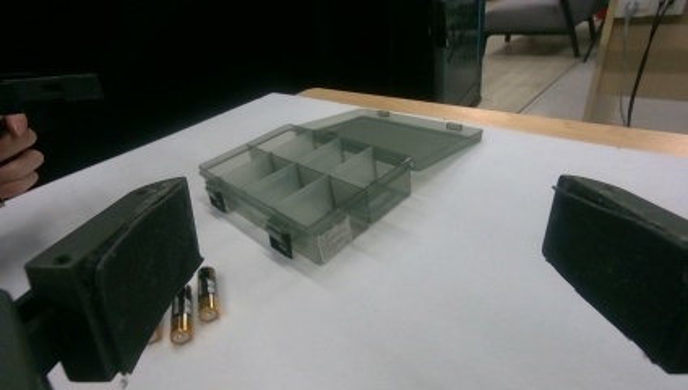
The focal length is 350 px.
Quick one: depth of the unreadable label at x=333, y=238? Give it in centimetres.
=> 28 cm
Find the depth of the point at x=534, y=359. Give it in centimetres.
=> 19 cm
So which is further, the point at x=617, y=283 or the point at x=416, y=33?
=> The point at x=416, y=33
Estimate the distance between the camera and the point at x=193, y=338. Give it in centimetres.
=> 24 cm
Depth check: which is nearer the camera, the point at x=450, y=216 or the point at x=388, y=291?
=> The point at x=388, y=291
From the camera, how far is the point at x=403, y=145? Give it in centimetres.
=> 44 cm
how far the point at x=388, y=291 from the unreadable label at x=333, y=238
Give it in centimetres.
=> 6 cm
